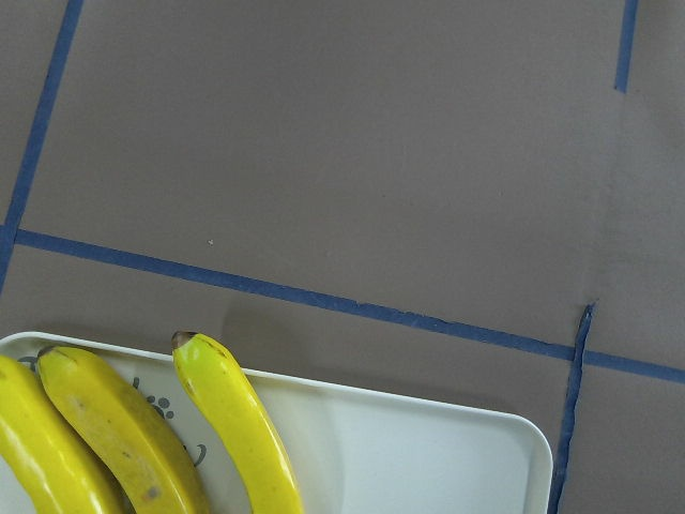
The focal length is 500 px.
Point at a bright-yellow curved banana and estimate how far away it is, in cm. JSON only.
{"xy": [215, 382], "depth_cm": 29.1}
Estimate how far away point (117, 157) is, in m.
0.338
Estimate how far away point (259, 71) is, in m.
0.354
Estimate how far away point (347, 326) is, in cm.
34.6
